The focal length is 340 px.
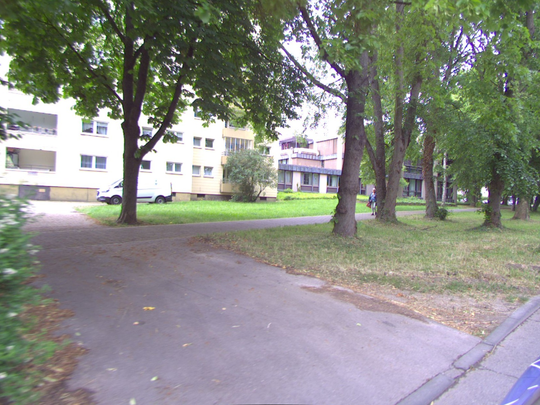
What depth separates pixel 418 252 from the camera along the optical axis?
7733 millimetres

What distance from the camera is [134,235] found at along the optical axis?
9.30 m

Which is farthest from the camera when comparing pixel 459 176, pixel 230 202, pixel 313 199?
pixel 313 199

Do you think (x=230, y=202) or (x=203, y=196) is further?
(x=203, y=196)

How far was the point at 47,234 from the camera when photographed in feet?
29.0

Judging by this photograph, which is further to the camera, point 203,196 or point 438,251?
point 203,196

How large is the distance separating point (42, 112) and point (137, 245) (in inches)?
947

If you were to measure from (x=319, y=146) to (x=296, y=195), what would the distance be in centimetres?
2203

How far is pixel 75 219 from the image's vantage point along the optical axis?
510 inches

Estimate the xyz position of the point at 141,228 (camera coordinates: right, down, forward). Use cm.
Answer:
(-405, 80, 1064)

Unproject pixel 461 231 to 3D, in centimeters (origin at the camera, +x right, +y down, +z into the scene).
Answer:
(766, 110, 1336)

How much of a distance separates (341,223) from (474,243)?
12.8 ft

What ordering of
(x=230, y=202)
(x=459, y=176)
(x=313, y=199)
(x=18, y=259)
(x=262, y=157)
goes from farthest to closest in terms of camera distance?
(x=313, y=199) → (x=262, y=157) → (x=230, y=202) → (x=459, y=176) → (x=18, y=259)

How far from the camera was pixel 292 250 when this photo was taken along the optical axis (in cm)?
752

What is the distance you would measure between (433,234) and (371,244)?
4770 millimetres

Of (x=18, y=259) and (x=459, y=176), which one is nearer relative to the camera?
(x=18, y=259)

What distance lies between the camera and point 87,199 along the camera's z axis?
85.0 feet

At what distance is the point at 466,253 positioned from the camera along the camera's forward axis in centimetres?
782

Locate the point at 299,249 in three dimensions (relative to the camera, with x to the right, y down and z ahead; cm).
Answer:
(67, 103, 767)

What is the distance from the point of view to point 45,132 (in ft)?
84.6

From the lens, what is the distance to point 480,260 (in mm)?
6732

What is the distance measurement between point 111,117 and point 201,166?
57.2 ft

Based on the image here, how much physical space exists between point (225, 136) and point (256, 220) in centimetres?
1920
